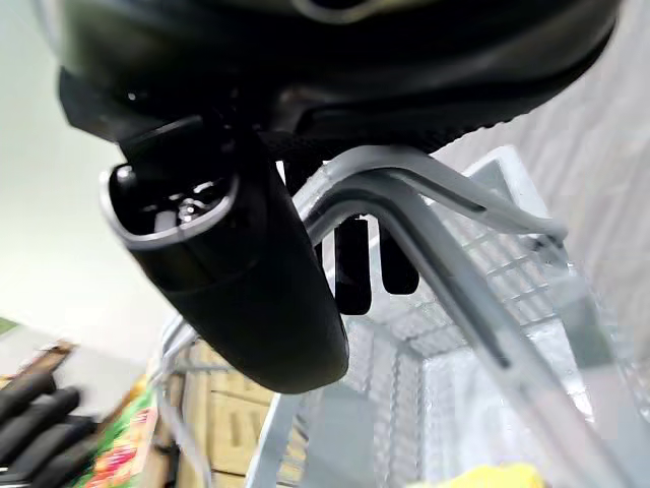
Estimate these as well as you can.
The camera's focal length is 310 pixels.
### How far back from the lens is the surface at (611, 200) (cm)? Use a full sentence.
The surface at (611, 200) has a depth from the camera of 71.0 centimetres.

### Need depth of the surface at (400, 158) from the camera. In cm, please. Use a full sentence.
The z-distance from the camera to the surface at (400, 158) is 7.1 centimetres.

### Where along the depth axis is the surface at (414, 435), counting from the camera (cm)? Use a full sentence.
The surface at (414, 435) lies at roughly 37.0 centimetres from the camera.

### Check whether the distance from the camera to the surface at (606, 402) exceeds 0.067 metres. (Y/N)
Y.

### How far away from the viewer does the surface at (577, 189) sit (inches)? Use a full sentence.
Looking through the camera, the surface at (577, 189) is about 31.3 inches away.

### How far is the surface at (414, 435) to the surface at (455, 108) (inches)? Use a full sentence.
The surface at (414, 435) and the surface at (455, 108) sit about 16.1 inches from each other.

